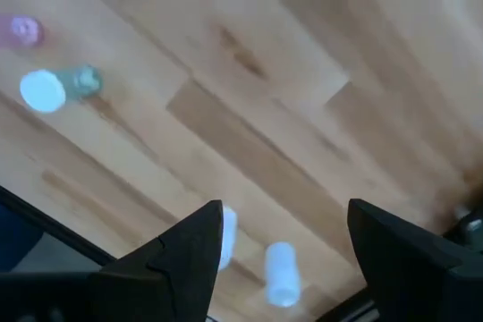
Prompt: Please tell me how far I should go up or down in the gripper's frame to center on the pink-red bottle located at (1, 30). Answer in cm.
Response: The gripper should go 7.1 cm up.

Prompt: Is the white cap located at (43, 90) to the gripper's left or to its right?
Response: Going by the photo, left.

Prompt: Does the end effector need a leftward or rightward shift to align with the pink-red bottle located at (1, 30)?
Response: Left, judging by the image.

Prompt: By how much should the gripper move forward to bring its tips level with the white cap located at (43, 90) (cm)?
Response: Roughly 10.4 cm ahead of the tips.

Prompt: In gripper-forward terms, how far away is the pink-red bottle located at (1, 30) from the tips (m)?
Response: The pink-red bottle located at (1, 30): 0.126 m.

